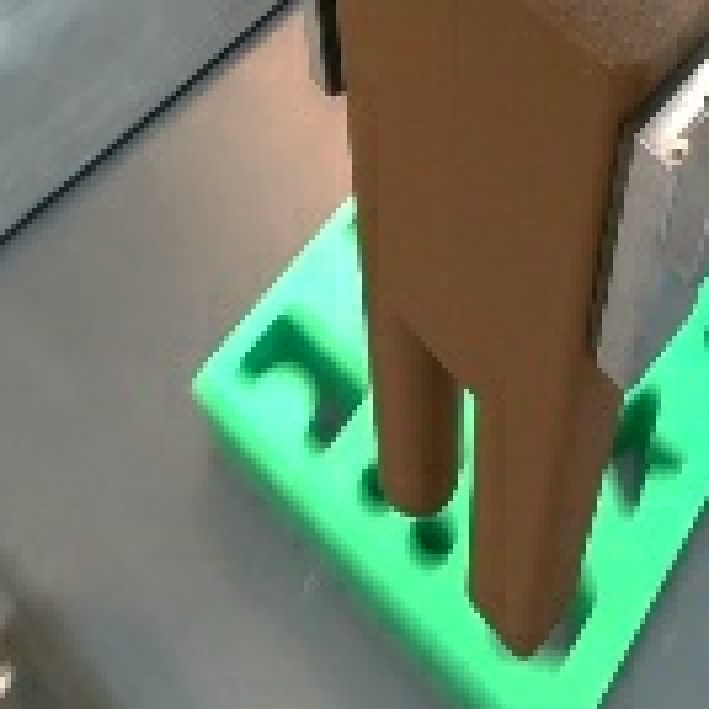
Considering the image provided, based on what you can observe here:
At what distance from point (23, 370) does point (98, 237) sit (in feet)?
0.260

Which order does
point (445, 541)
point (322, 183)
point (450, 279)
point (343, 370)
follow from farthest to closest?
1. point (322, 183)
2. point (343, 370)
3. point (445, 541)
4. point (450, 279)

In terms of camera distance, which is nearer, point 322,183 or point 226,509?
point 226,509

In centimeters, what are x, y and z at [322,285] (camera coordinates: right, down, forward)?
(-1.6, -2.8, 45.5)

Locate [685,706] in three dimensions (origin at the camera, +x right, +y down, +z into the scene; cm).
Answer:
(16.3, 13.1, 39.6)

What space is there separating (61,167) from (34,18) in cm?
7.2

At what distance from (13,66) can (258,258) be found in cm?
18.0

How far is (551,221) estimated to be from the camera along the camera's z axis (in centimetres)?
12.0

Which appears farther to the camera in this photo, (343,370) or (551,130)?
(343,370)

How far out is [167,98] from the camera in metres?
0.588

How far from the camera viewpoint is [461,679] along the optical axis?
37.3 cm

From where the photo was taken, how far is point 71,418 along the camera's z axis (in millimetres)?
493

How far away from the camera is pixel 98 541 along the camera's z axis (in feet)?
1.510

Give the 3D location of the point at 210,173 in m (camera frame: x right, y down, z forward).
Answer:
(-0.093, -0.090, 0.560)

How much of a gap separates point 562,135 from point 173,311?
16.92 inches

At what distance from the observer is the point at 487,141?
12.4 centimetres

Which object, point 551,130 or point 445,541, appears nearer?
point 551,130

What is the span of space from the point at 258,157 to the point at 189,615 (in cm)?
23.6

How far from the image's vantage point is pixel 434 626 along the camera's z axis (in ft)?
1.222

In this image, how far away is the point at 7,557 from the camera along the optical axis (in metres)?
0.461

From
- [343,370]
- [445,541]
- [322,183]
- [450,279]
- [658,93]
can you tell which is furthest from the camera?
[322,183]

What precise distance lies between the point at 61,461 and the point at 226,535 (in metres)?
0.102

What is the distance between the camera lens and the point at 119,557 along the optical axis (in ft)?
1.494
